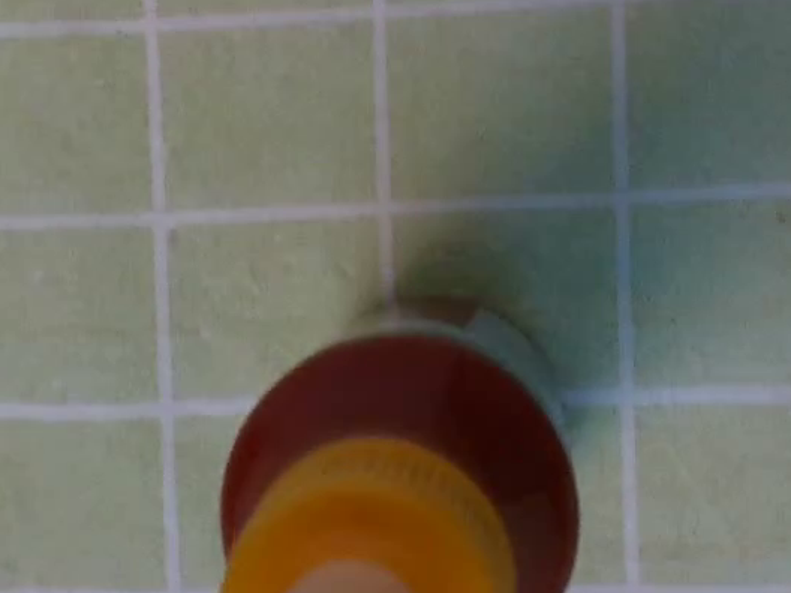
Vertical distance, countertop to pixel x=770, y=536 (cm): 0.0
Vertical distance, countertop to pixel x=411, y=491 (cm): 13.6
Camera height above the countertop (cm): 27.6
